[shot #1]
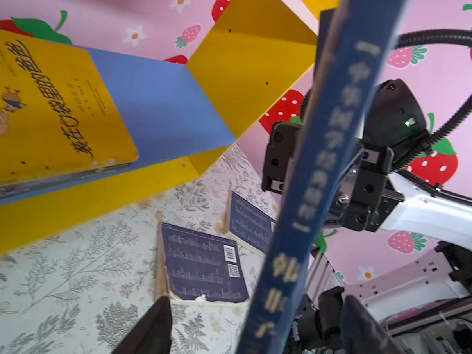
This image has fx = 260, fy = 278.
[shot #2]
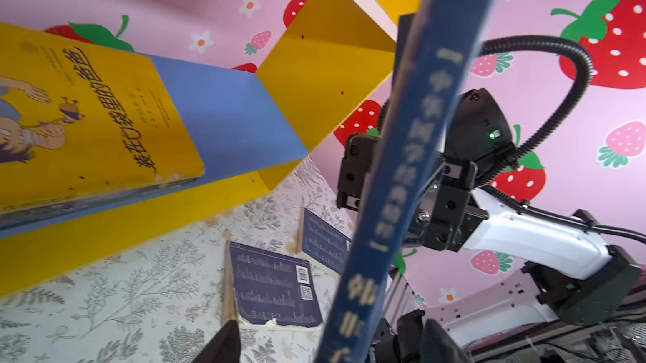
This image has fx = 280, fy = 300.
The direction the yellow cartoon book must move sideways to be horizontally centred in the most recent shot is right.
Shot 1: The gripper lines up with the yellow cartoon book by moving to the left.
